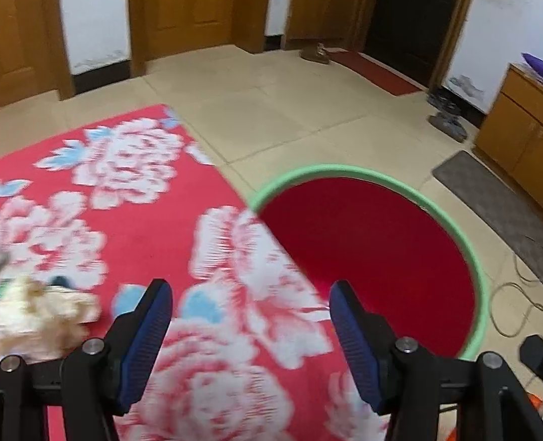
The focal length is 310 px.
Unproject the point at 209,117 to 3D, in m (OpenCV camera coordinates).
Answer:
(-0.281, -0.470, 1.341)

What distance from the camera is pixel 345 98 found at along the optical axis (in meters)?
1.67

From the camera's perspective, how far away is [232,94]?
4.970ft

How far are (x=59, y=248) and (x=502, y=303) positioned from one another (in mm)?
1245

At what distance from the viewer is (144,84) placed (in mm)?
1499

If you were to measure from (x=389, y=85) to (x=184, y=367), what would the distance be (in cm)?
227.5

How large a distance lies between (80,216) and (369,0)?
280.2 centimetres

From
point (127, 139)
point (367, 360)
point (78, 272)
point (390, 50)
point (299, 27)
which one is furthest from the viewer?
point (390, 50)

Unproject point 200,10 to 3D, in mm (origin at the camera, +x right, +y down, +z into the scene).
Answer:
(-470, -1434, 1722)

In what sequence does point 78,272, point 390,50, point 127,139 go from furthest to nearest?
point 390,50 → point 127,139 → point 78,272

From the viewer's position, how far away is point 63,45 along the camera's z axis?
1.13 m

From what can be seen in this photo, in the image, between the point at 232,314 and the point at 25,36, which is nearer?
the point at 232,314

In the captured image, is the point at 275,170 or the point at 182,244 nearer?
the point at 182,244

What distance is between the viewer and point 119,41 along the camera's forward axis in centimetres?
134.3

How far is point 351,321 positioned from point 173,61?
2068mm

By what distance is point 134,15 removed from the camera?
1.28m

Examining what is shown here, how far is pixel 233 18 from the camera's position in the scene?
6.328 feet

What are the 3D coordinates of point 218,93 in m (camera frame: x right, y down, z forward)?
(-0.275, -0.665, 1.504)

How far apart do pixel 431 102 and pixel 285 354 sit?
2250mm

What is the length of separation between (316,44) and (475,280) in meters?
2.46

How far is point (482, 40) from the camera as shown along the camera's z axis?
147.4 cm

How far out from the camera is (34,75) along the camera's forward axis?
1.26 meters

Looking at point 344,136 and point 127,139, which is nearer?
point 127,139
